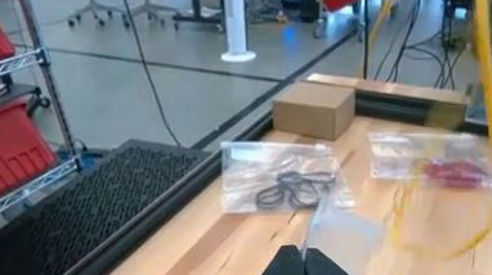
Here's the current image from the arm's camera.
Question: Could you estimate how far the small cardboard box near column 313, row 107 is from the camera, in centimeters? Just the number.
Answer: 64.1

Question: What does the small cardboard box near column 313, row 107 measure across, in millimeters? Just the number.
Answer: 136

